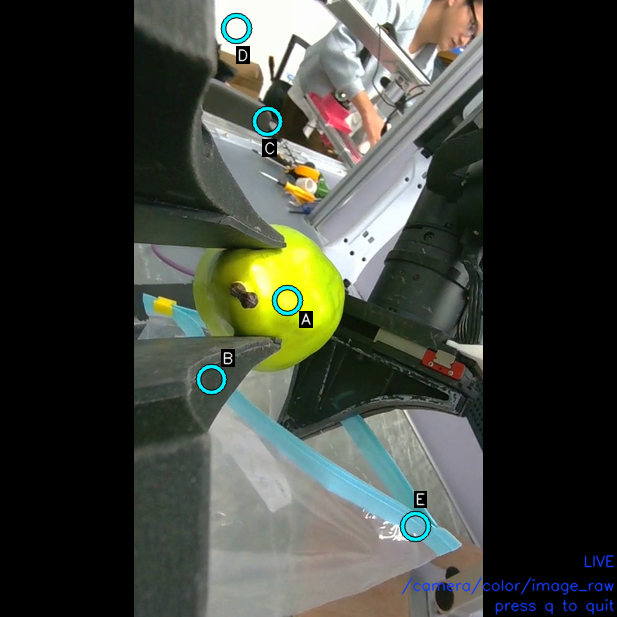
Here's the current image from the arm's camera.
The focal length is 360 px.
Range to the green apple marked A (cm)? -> 13
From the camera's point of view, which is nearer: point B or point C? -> point B
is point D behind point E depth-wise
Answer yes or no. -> yes
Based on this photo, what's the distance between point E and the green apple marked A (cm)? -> 14
